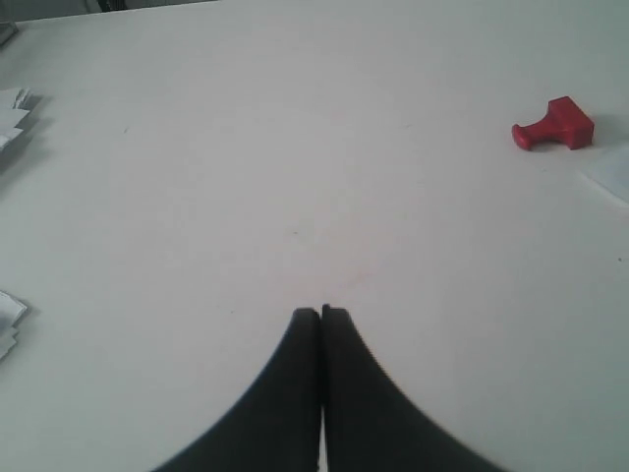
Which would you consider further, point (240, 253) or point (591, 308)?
point (240, 253)

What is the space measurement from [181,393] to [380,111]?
0.996 ft

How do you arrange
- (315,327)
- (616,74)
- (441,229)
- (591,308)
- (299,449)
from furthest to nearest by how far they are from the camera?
1. (616,74)
2. (441,229)
3. (591,308)
4. (315,327)
5. (299,449)

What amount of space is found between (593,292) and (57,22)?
765 mm

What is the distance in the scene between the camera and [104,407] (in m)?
0.284

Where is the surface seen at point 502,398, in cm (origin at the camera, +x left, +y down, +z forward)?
(-10.1, 9.9, 26.1)

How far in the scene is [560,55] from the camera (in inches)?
19.34

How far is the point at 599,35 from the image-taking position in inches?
20.04

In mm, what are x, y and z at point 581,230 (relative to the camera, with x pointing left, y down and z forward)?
(-183, 11, 333)

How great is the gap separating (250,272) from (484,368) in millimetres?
162

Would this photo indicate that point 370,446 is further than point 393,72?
No

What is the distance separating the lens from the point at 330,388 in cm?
8.4

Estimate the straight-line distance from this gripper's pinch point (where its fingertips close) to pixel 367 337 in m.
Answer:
0.183

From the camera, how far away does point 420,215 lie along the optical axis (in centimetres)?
36.0

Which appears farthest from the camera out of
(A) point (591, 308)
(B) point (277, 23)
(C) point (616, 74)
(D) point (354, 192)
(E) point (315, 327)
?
(B) point (277, 23)

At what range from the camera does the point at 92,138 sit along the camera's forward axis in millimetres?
484

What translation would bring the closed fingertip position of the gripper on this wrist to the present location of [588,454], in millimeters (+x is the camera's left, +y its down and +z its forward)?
(-132, 85, 118)

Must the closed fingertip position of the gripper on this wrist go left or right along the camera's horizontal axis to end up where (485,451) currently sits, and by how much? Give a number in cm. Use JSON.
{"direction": "right", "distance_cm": 8.4}

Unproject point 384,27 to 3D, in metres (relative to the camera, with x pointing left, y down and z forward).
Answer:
(-0.086, -0.225, 0.586)

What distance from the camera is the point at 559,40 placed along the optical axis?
0.512 meters

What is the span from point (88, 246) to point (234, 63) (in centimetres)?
28.6

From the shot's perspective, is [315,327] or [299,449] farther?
[315,327]

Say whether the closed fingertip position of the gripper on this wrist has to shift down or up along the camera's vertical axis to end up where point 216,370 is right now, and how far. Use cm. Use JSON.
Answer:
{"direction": "down", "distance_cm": 6.2}

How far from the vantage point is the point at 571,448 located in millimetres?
240

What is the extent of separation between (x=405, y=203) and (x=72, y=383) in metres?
0.255

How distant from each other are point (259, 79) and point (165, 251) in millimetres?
248

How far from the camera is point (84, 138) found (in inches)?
19.14
